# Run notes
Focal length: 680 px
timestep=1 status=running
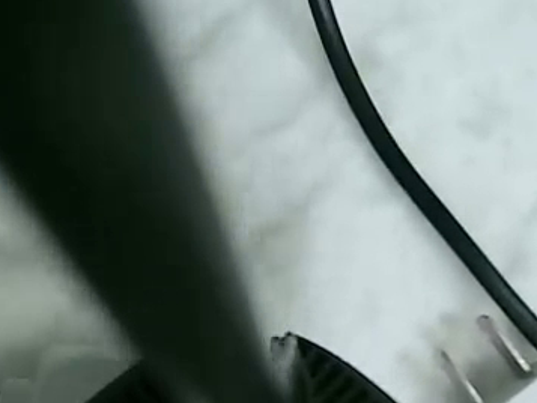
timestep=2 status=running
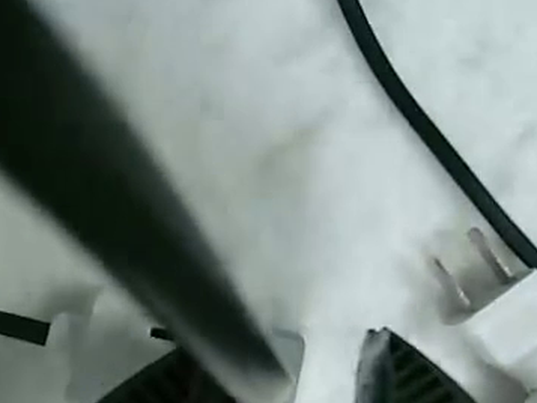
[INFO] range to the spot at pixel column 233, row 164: 6.6 inches
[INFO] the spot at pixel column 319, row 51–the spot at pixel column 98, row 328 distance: 3.4 inches
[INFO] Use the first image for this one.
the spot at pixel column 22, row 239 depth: 5.8 inches
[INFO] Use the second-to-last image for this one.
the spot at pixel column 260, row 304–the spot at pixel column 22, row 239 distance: 2.1 inches
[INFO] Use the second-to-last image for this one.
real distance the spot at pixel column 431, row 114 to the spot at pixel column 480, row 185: 0.8 inches
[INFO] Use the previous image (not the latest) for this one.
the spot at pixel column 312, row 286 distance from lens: 5.8 inches
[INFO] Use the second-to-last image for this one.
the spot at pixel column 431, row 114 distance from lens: 6.2 inches
